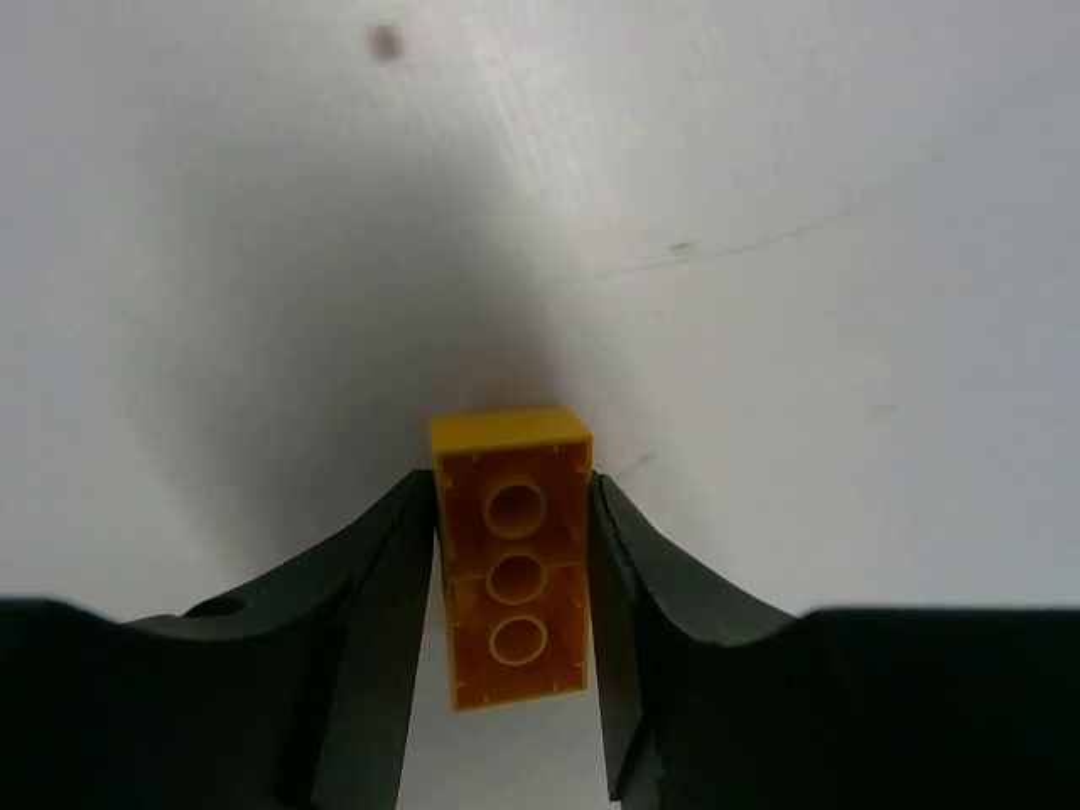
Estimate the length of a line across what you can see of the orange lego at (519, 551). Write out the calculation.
Physical span ~ 6.3 cm
Edges: (508, 412), (532, 695)
Apparent span = sqrt((532 - 508)**2 + (695 - 412)**2) = 284 px
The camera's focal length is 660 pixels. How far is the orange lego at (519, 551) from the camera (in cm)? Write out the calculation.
Depth = focal length * physical span / apparent span = 660 * 6.3 / 284 = 14.6 cm
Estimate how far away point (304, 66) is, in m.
0.124
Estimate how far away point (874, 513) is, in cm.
17.8
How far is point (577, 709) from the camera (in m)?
0.184
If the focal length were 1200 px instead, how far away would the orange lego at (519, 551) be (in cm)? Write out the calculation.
Depth = focal length * physical span / apparent span = 1200 * 6.3 / 284 = 26.6 cm
